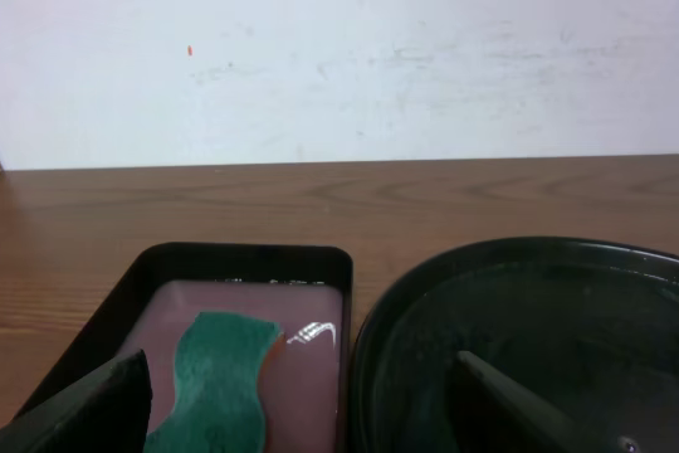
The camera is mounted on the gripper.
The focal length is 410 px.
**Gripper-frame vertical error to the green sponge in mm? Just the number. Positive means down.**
+132

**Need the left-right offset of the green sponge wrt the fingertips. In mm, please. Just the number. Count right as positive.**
-49

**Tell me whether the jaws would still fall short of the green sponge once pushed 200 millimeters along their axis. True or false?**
false

